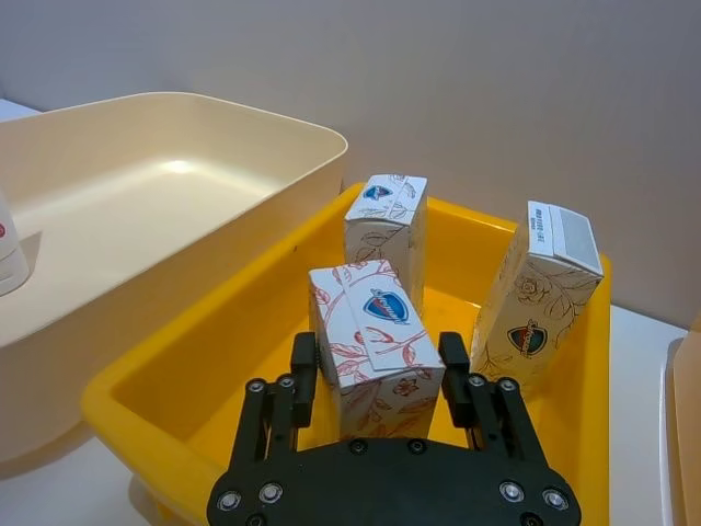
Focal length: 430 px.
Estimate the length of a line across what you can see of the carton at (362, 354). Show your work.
Real size ≈ 4.0 cm
Edge pixels: (321, 364), (429, 339)
Size in the image = √((429 - 321)² + (364 - 339)²) = 111 px
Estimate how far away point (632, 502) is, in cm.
21.8
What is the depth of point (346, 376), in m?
0.147
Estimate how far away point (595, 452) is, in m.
0.154
